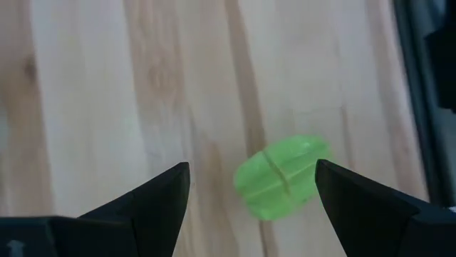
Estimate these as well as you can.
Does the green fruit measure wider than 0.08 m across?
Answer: No
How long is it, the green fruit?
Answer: 0.073 m
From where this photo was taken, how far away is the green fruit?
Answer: 0.163 m
